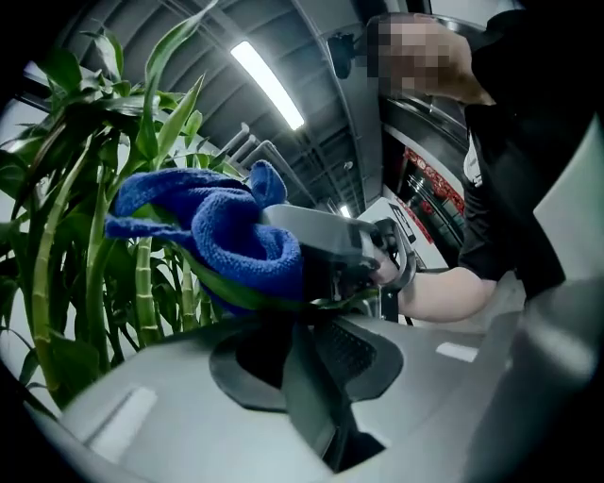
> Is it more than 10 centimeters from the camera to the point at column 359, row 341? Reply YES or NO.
NO
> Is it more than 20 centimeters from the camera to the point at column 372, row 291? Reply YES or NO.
NO
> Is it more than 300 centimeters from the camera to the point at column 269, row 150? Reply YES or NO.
NO
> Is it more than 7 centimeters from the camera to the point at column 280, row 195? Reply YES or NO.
YES
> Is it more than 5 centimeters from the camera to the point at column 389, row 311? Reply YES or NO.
YES
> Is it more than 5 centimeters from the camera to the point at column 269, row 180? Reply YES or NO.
YES
